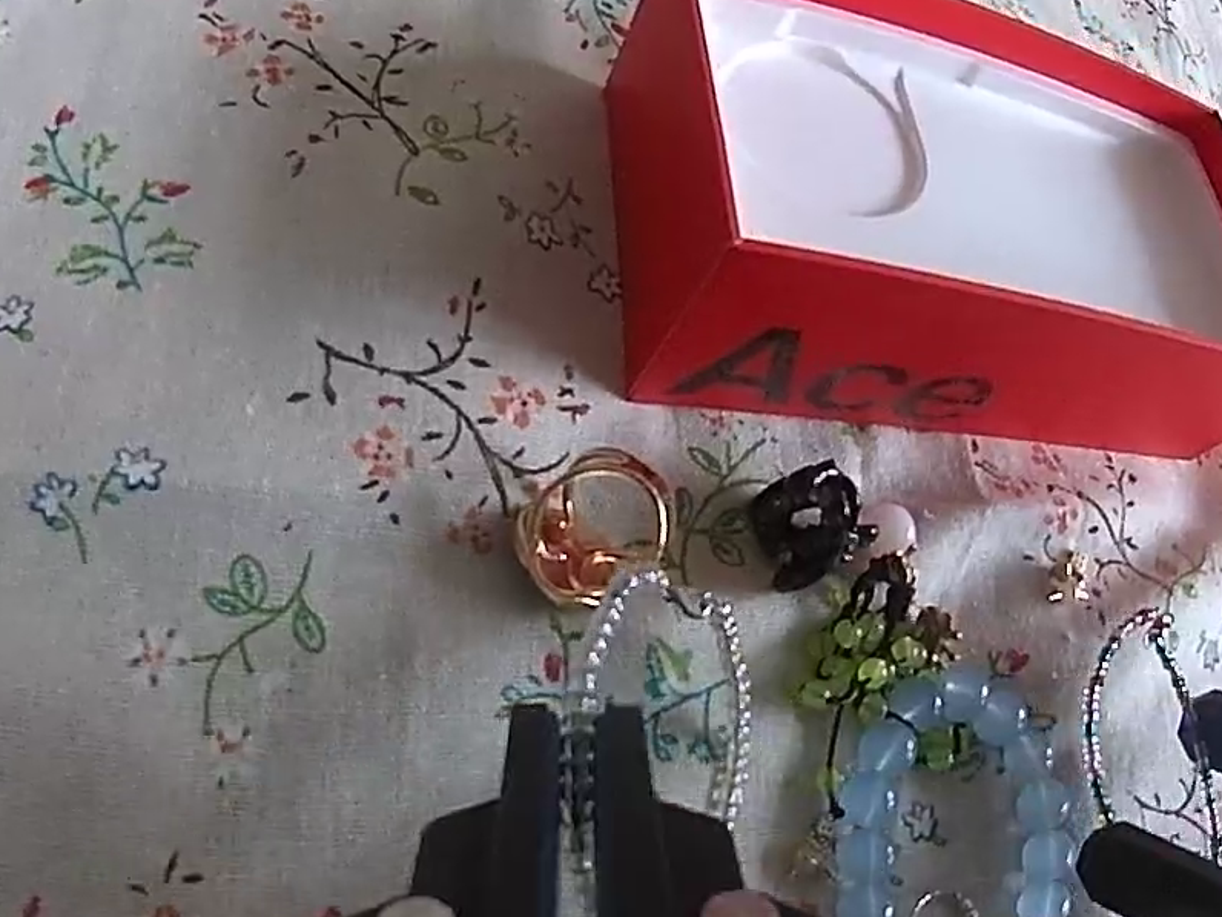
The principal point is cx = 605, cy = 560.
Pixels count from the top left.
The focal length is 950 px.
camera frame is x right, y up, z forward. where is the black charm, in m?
(0.045, -0.005, 0.177)
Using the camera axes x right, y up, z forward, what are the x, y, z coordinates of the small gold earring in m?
(0.117, -0.020, 0.199)
